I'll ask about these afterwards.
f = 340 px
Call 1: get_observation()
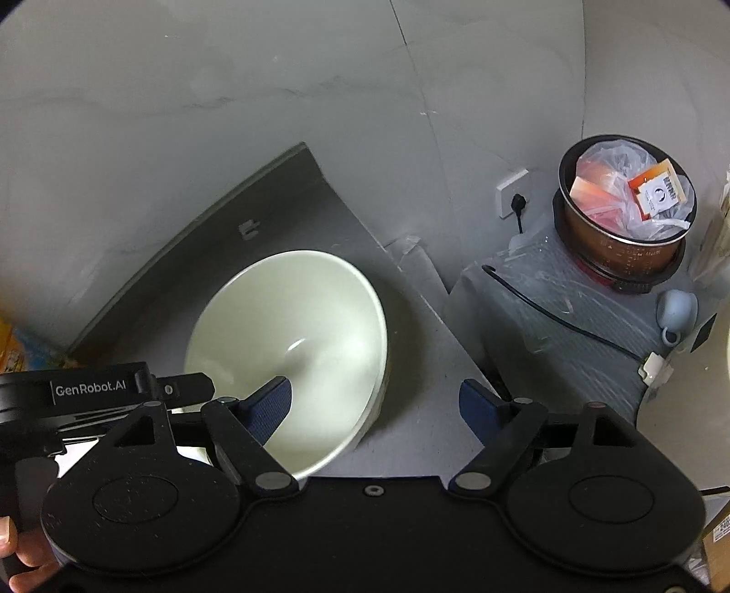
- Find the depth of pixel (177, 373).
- 30.3 cm
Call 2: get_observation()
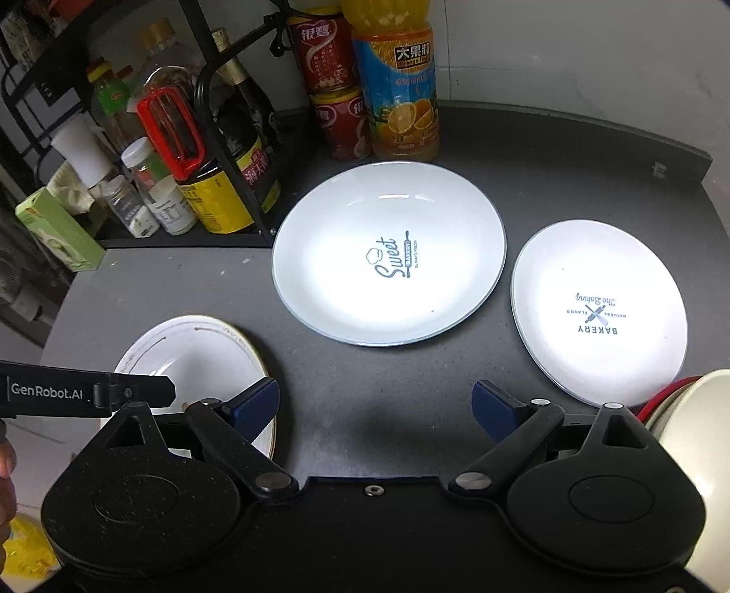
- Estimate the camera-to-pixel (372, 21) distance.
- 21.8 cm
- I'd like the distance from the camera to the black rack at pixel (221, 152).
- 22.7 cm
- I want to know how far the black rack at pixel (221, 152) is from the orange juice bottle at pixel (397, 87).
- 17.2 cm
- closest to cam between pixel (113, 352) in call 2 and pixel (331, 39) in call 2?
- Pixel (331, 39) in call 2
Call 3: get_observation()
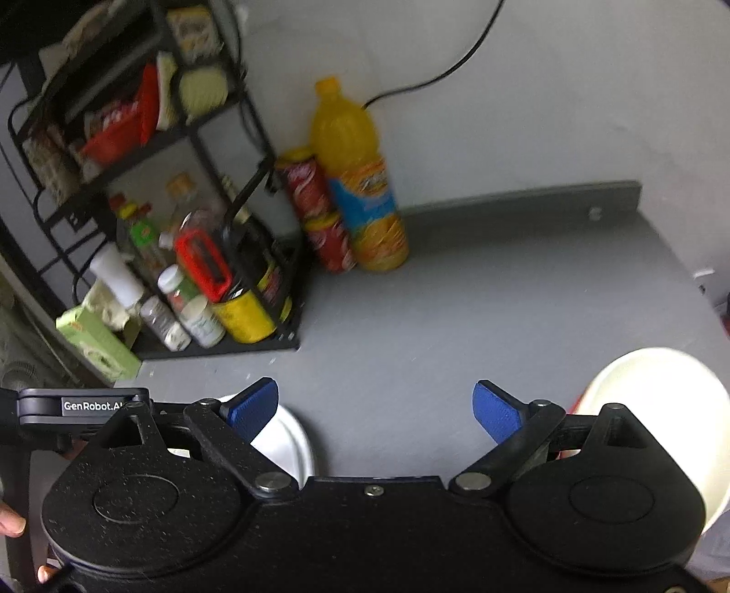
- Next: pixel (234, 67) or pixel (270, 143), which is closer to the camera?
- Pixel (234, 67)
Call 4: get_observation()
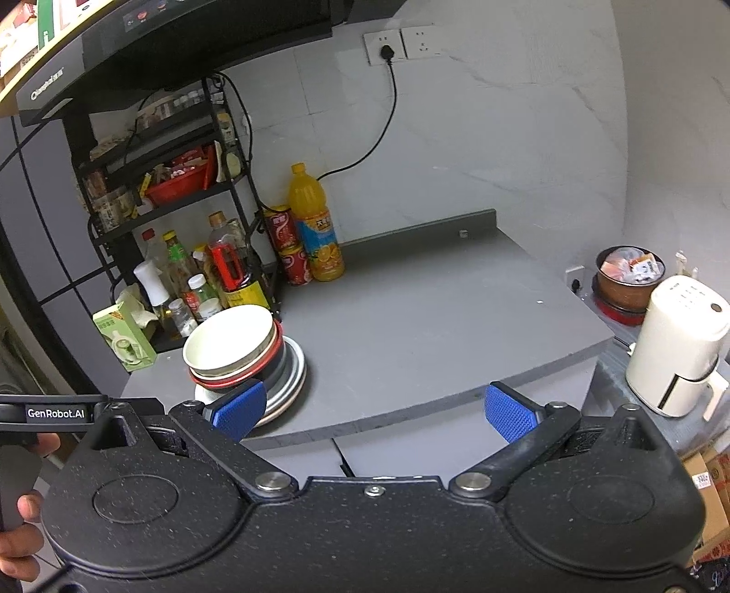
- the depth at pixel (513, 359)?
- 47.5 cm
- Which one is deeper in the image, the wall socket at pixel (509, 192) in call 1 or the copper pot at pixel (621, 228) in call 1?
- The wall socket
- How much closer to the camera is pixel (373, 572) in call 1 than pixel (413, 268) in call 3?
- 44.7 cm
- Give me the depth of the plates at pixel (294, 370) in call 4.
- 49.1 cm
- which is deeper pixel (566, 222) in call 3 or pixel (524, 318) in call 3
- Pixel (566, 222) in call 3
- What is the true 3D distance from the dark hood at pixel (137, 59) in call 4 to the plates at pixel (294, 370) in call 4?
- 57.3 cm
